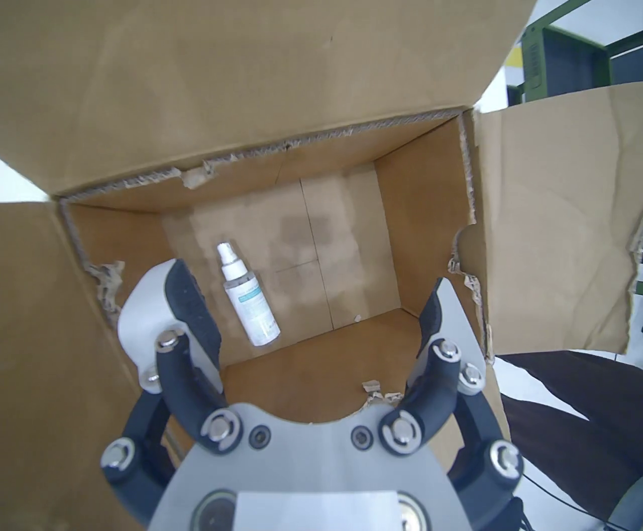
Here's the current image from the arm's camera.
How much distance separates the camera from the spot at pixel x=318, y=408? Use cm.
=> 22.9 cm
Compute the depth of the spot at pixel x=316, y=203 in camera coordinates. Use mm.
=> 321 mm
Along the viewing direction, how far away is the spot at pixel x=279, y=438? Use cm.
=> 5.8 cm
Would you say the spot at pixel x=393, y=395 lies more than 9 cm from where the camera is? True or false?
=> True
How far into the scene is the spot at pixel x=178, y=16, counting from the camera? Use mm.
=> 83 mm
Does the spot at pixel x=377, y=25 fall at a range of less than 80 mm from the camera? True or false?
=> False
